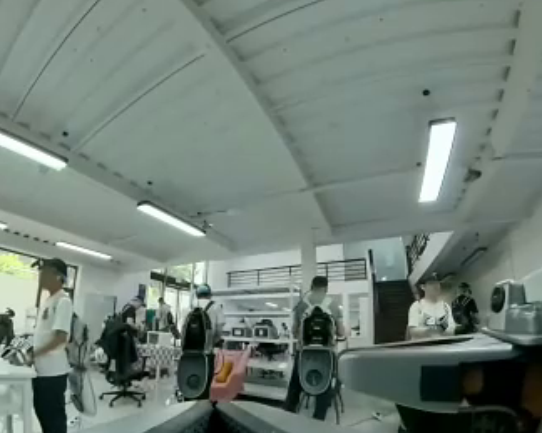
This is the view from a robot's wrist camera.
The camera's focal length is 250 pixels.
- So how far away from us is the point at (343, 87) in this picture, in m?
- 2.148 meters
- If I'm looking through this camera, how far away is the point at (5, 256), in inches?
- 136.4 inches
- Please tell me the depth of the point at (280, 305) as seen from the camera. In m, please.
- 4.654 meters
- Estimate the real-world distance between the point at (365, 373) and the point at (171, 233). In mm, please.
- 4840 millimeters
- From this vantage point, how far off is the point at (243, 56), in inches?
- 72.4 inches
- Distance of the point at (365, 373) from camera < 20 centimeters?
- yep
